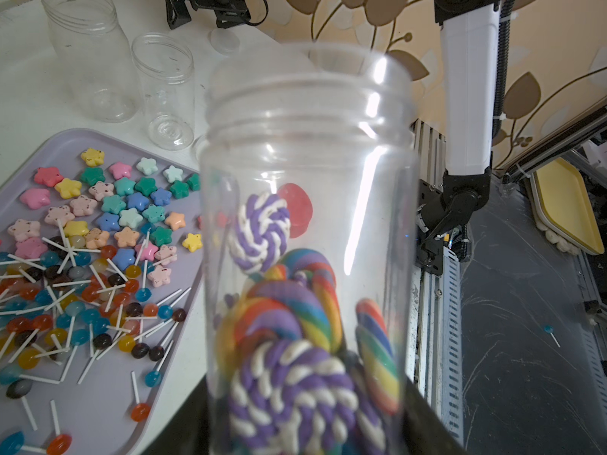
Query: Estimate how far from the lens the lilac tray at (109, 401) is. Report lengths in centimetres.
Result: Approximately 24.1 centimetres.
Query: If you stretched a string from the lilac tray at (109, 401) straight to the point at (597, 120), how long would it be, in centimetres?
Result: ~91.6 centimetres
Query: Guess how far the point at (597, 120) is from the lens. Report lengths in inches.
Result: I'd say 20.5 inches.
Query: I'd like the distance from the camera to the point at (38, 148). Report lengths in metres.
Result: Around 0.312 metres.
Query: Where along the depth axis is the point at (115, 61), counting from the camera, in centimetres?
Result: It's roughly 30.4 centimetres from the lens.
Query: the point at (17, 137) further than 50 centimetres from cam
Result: no
